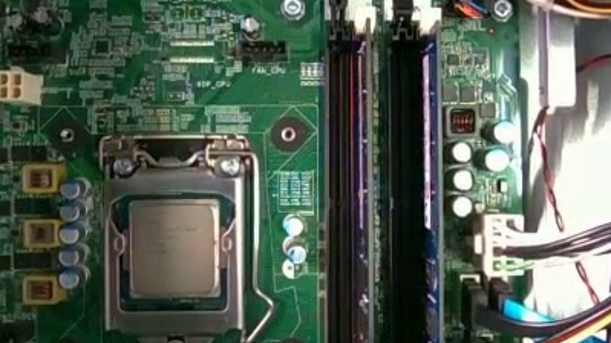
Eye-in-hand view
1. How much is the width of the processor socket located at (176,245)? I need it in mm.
About 30 millimeters.
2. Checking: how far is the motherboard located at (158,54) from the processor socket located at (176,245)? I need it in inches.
Close to 2.6 inches.
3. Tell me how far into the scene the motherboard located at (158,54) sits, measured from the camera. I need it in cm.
20.9 centimeters from the camera.
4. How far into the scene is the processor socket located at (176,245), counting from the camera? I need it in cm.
I'd say 20.1 centimeters.
